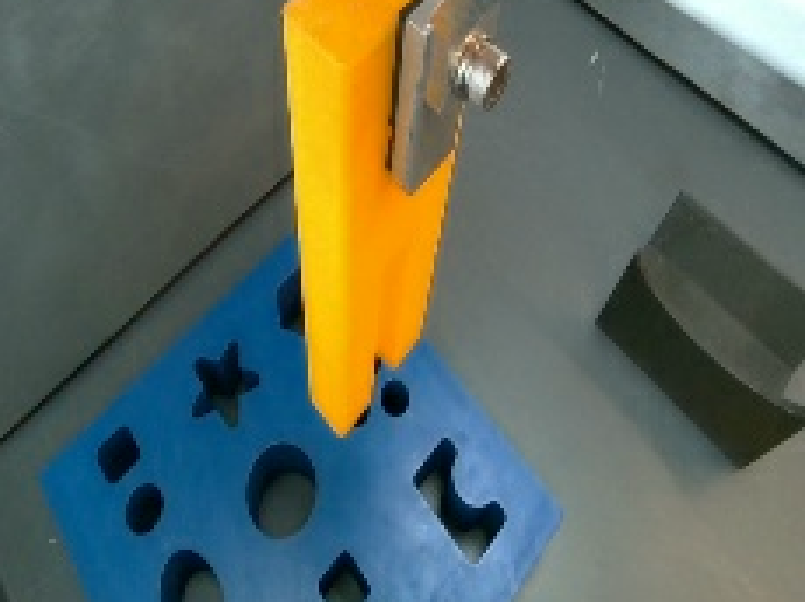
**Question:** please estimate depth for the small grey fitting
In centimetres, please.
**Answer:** About 11.4 centimeters from the camera.

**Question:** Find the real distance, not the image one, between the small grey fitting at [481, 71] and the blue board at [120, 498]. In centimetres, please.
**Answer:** Close to 30.9 centimeters.

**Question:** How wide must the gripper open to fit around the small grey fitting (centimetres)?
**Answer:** Best guess: 1.2 centimeters.

